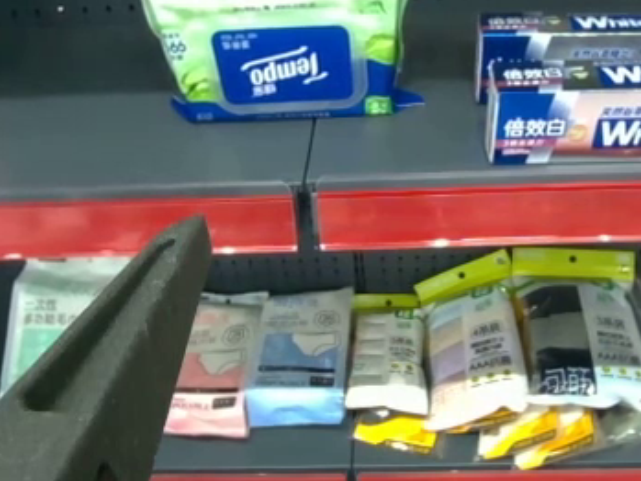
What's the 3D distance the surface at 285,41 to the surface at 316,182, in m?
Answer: ~0.101 meters
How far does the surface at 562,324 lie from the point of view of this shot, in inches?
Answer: ~26.2 inches
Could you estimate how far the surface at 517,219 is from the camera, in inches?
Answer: ~14.7 inches
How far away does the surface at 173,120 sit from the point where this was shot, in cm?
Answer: ~48.3 centimeters
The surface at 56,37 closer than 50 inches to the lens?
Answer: Yes
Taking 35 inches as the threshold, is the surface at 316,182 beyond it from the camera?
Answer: No
